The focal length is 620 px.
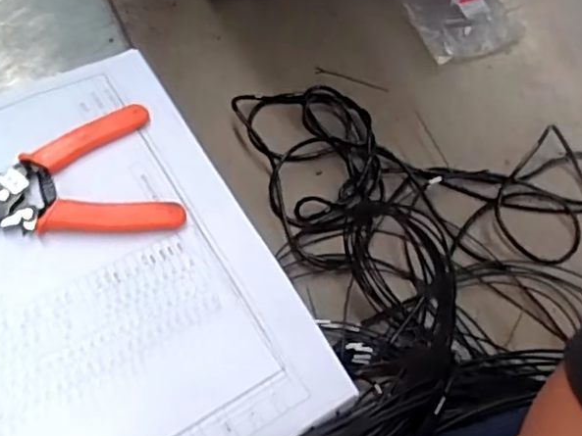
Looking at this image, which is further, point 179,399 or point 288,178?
point 288,178

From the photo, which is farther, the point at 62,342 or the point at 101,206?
the point at 101,206

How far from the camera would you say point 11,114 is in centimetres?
42.7

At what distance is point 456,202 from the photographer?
983 mm

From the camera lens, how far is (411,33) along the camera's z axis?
1.20m

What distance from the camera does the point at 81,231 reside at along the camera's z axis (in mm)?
392

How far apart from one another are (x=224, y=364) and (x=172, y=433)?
0.05m

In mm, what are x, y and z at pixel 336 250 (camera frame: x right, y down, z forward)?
(65, 46, 906)

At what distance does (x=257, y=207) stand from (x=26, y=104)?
523 mm

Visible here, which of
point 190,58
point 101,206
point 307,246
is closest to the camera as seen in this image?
point 101,206

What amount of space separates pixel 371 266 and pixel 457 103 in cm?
40.4

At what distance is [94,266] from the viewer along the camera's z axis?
0.38 m

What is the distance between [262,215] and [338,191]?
126 millimetres

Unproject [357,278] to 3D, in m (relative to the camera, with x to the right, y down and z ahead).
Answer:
(0.094, 0.085, 0.886)

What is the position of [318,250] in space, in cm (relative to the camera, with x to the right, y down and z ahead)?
(4.0, 4.6, 90.4)

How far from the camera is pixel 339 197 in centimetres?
95.5

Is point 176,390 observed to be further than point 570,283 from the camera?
No

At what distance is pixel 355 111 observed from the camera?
104.7cm

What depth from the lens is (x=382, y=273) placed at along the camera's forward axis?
35.81 inches

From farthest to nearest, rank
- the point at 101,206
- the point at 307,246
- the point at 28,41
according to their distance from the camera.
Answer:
the point at 307,246 > the point at 28,41 > the point at 101,206

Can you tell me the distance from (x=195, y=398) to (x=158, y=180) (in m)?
0.14

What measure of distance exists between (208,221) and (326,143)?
24.03 inches

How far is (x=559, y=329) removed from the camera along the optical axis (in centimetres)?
88.9
